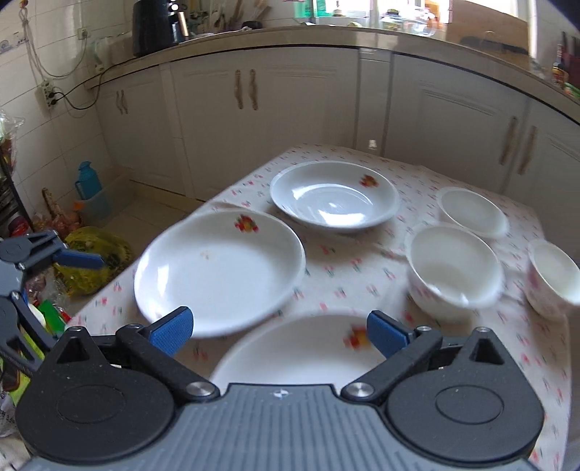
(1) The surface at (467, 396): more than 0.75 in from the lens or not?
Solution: Yes.
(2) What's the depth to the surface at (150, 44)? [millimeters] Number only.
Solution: 820
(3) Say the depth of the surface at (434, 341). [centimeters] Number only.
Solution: 7.6
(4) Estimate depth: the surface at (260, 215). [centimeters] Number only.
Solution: 32.4
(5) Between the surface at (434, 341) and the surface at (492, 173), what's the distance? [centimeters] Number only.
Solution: 74.1
